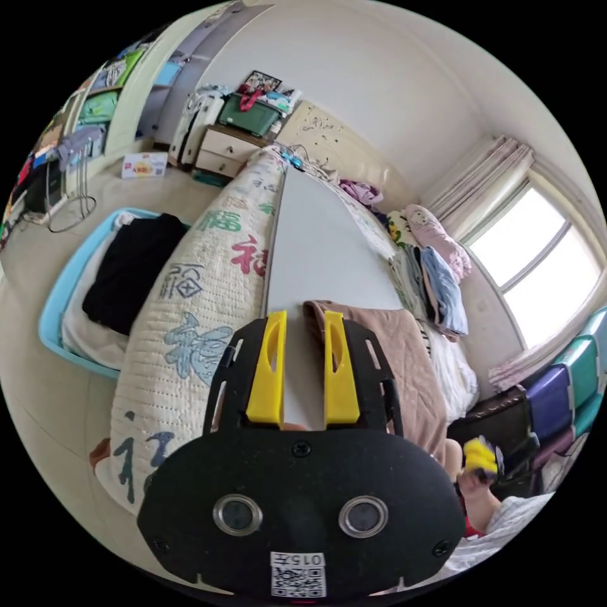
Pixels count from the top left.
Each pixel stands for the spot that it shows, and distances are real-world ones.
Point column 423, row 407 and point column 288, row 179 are 105.8cm apart.
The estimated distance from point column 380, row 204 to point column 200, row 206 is 214.1cm.
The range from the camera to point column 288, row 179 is 78.5cm.
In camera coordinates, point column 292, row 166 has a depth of 114.2cm.
